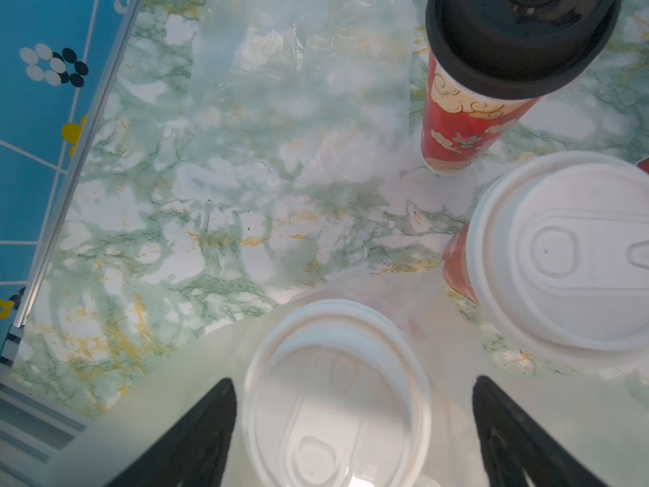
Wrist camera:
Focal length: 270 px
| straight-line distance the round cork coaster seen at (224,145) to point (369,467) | No round cork coaster in view |
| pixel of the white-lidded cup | (334,425) |
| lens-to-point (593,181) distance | 105 millimetres |
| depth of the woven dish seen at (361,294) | No woven dish in view |
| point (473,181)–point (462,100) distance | 148 millimetres |
